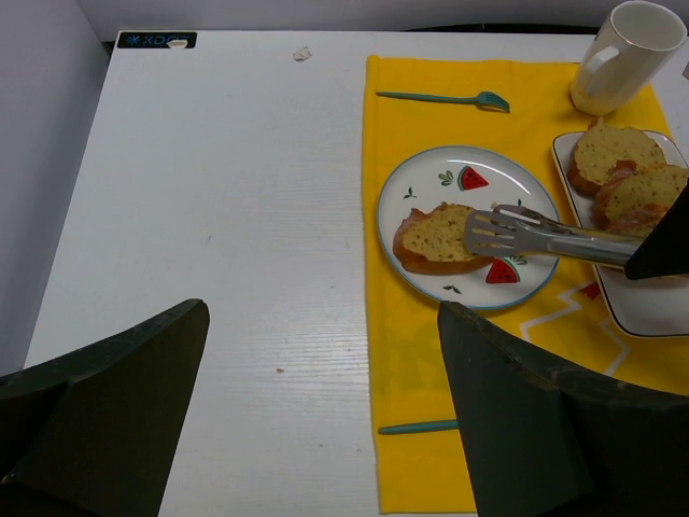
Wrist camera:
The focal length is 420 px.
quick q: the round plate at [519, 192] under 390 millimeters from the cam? no
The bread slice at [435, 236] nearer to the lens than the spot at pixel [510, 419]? no
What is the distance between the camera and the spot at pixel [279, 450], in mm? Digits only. 382
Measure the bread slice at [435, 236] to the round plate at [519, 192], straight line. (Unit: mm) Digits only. 135
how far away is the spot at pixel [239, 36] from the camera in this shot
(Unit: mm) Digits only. 606
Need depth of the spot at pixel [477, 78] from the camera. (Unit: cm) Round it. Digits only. 58
